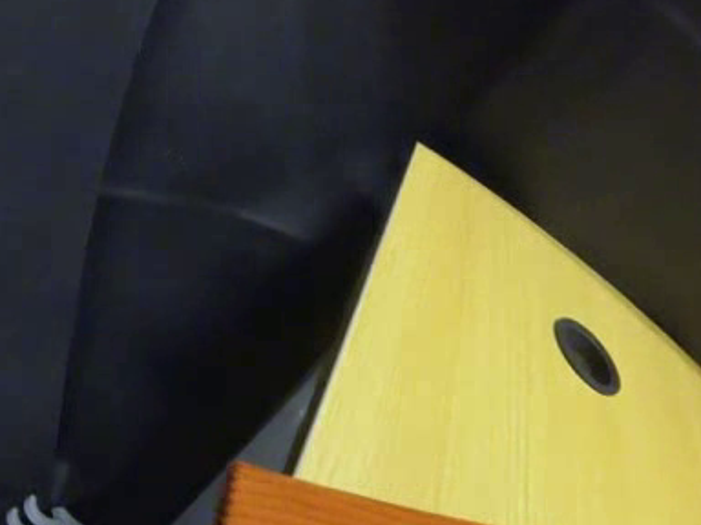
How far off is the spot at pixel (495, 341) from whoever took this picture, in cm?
approx. 23.9 centimetres
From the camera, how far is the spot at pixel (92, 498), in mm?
approx. 490 millimetres
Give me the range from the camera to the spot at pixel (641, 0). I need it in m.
approx. 0.269 metres
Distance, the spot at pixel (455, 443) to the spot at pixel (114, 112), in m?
approx. 0.249 metres
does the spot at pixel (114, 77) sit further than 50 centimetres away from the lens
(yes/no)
no
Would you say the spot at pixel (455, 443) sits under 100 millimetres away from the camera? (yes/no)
no
